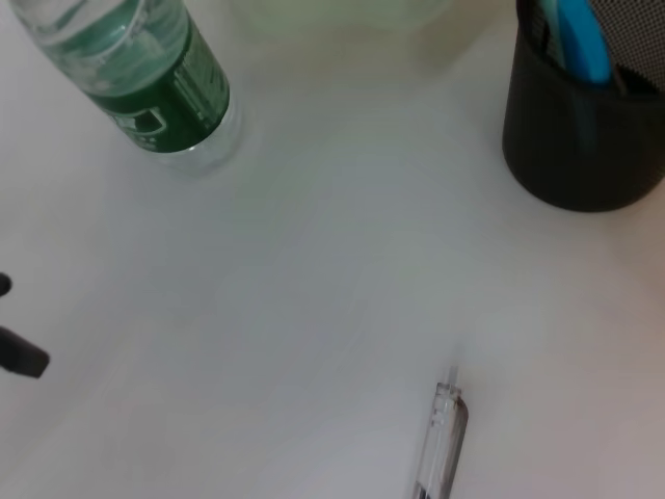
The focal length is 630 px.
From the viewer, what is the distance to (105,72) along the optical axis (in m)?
0.251

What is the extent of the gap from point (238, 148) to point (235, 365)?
0.381 ft

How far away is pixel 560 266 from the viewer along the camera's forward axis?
11.44 inches

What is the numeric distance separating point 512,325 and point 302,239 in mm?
109

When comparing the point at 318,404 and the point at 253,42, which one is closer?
the point at 318,404

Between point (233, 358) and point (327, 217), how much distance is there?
0.273 ft

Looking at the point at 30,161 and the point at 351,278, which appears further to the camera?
the point at 30,161

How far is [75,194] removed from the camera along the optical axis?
0.346 meters

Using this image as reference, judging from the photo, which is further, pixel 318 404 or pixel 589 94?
pixel 318 404

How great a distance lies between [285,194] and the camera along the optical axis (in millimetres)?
325

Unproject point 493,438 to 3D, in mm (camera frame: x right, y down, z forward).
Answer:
(66, 81, 274)

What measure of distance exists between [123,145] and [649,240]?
0.897ft

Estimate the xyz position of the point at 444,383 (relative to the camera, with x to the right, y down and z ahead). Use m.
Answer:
(0.047, 0.059, 0.283)

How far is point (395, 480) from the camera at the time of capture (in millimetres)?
273

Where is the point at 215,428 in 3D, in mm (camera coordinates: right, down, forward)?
(-58, 83, 294)

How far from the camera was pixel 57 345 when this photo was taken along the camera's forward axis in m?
0.320

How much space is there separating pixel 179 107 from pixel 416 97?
122 millimetres

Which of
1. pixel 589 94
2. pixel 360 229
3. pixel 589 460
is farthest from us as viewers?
pixel 360 229

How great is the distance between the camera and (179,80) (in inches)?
10.73

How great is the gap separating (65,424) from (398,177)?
0.202 m

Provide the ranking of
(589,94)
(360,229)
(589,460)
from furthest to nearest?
(360,229), (589,460), (589,94)

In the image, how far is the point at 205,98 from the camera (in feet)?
0.961

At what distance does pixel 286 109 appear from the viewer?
1.118 ft
